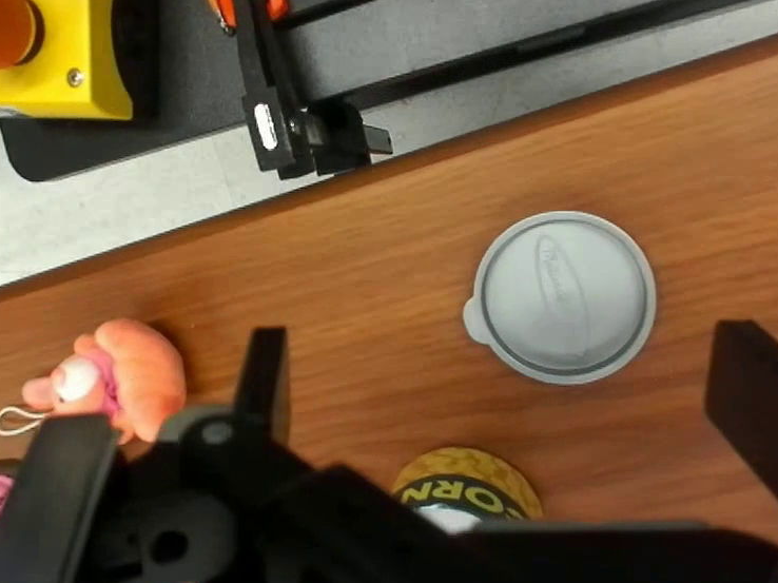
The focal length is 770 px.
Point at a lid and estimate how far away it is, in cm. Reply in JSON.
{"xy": [558, 312], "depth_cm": 29.0}
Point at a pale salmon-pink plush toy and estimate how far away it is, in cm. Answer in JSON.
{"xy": [117, 381], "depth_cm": 32.0}
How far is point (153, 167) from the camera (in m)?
1.127
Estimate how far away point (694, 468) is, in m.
0.290
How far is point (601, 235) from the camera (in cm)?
28.0
